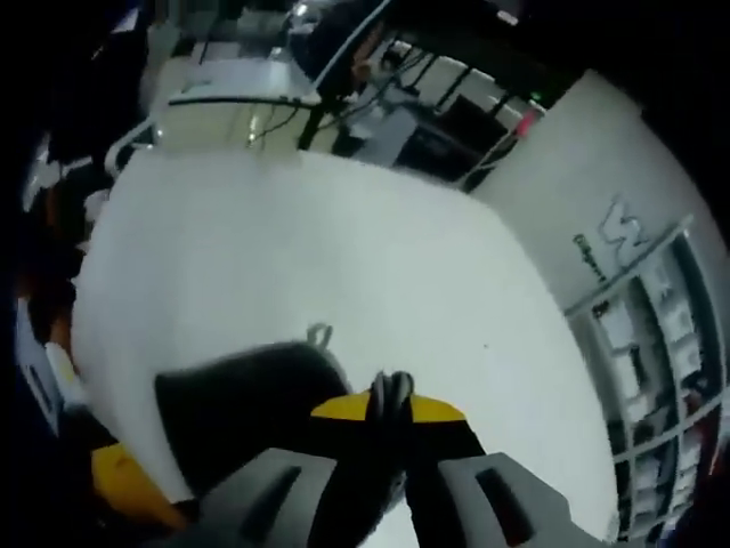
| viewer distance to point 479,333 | 39.6 cm |
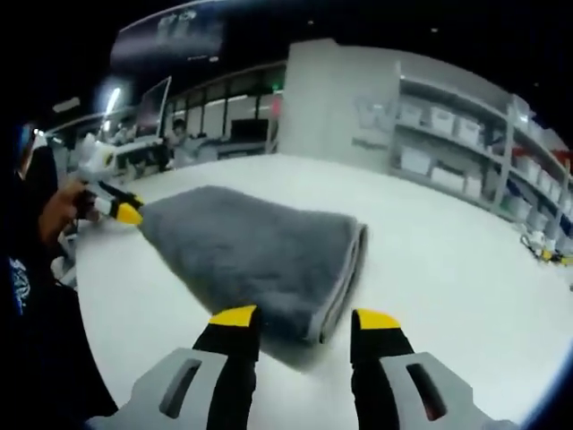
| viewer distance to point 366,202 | 46.7 cm |
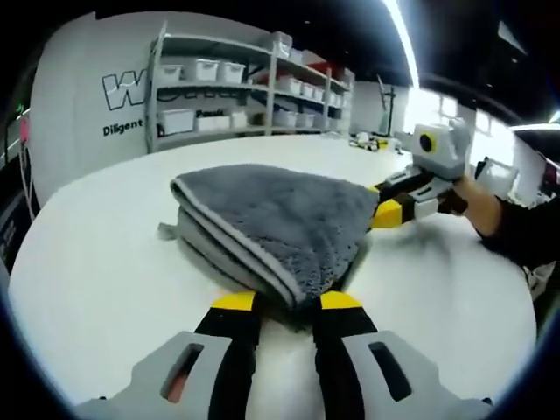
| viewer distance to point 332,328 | 6.9 cm |
